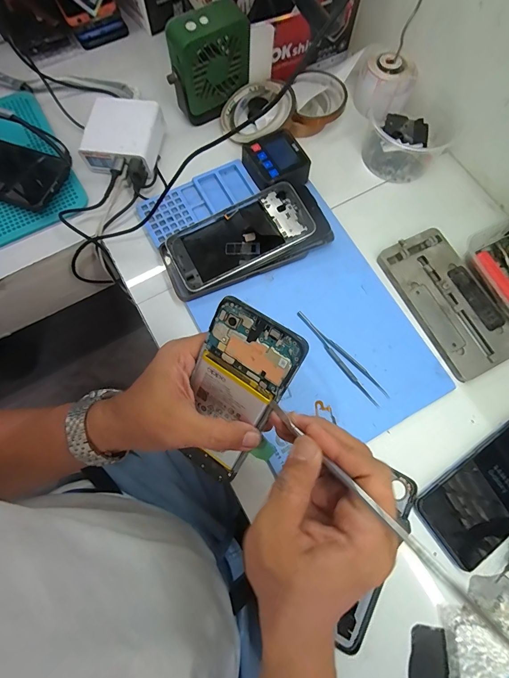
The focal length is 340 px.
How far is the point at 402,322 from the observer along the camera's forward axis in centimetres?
39.4

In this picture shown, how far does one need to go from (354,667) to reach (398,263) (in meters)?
0.413

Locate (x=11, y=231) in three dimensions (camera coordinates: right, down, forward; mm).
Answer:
(-301, -133, 416)

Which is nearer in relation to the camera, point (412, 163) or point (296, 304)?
point (296, 304)

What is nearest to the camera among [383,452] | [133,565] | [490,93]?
[133,565]

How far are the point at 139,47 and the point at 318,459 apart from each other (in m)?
0.666

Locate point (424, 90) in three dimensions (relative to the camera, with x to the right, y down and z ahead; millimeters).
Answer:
(232, -339, 459)

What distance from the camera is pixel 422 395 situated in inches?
14.36

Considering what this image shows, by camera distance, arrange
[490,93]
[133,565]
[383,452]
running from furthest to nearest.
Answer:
1. [490,93]
2. [383,452]
3. [133,565]

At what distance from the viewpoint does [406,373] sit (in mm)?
374

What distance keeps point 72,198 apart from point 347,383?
0.412 metres

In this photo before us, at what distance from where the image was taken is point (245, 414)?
0.262 metres

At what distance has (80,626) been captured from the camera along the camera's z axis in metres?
0.216

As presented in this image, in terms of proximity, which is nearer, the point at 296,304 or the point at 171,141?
the point at 296,304

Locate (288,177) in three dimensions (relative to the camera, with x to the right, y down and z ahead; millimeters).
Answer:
(41, -196, 408)

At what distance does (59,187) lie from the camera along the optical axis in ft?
1.399

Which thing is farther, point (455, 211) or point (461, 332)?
point (455, 211)

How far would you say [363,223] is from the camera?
439 millimetres

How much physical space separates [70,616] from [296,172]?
46.6 centimetres

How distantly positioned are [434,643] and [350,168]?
21.28 inches

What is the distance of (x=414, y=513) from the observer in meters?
0.333

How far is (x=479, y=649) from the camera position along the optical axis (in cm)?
29.8

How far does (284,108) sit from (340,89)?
0.104m
